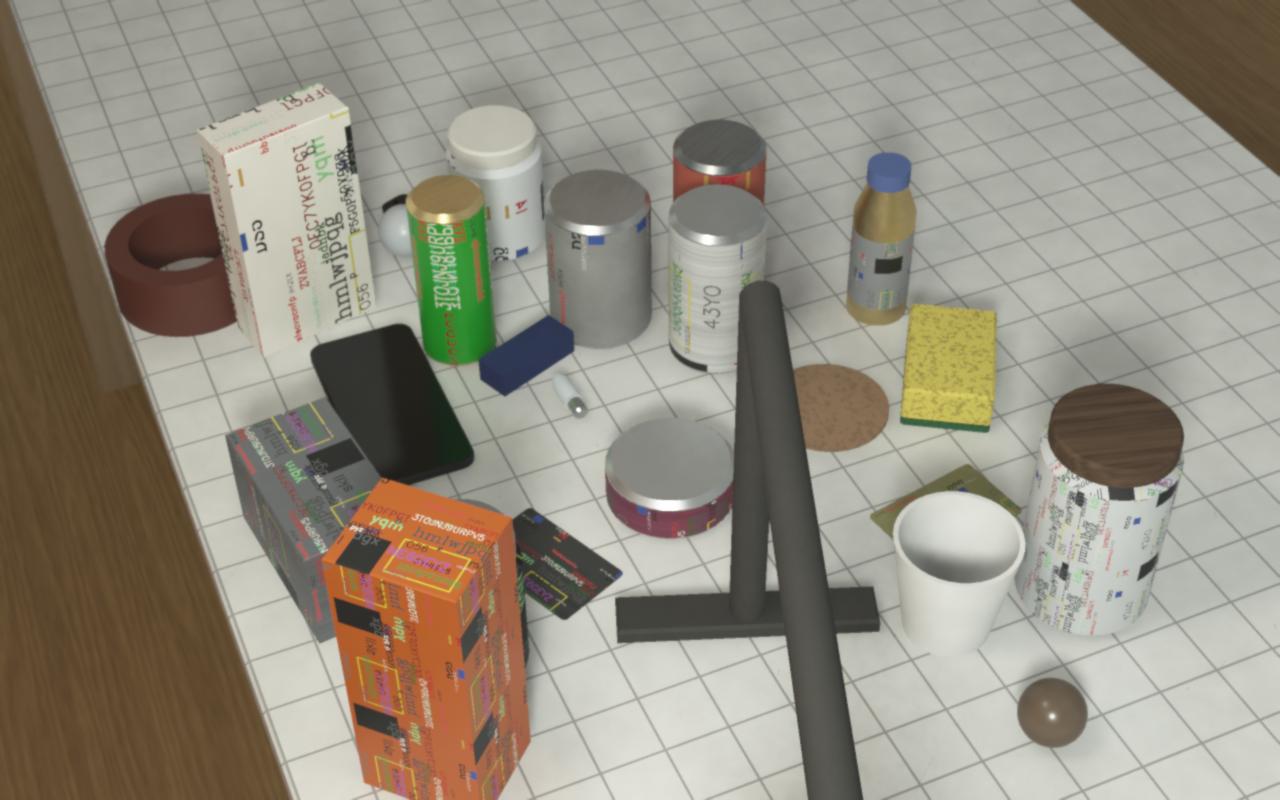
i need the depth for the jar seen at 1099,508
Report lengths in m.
about 1.0 m
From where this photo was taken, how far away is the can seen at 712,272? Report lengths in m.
about 1.2 m
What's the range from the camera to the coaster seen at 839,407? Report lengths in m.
about 1.3 m
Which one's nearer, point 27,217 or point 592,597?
point 592,597
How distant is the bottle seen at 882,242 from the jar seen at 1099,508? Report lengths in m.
about 0.3 m
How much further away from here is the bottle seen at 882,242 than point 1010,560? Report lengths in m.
about 0.2 m
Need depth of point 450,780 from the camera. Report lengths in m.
about 1.0 m
